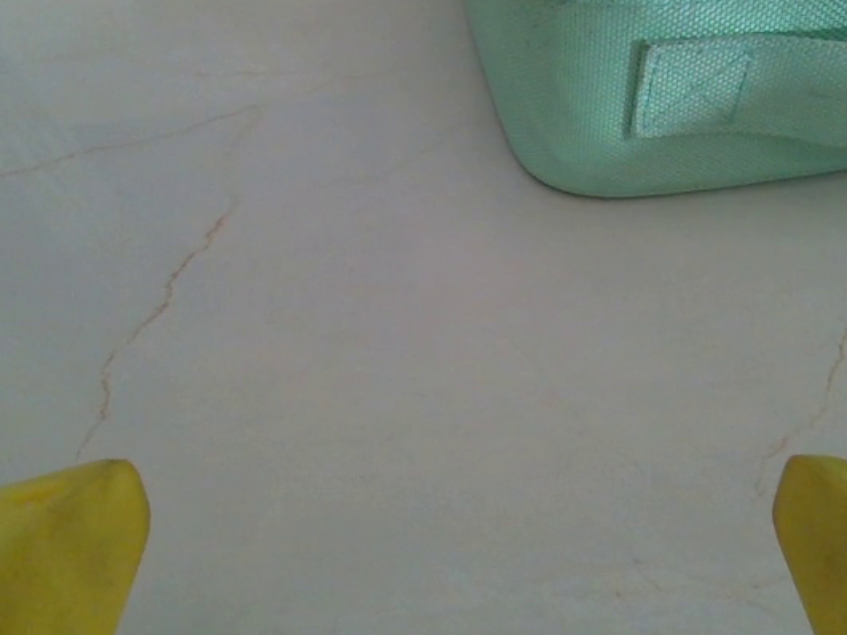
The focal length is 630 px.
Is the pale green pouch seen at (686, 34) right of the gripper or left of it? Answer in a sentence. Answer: With the gripper as reference, the pale green pouch seen at (686, 34) sits to the right.
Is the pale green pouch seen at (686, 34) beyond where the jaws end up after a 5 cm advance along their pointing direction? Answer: yep
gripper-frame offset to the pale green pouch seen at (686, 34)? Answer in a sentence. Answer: In gripper coordinates, the offset from the fingertips to the pale green pouch seen at (686, 34) is 6.2 cm right, 5.3 cm up and 10.9 cm forward.
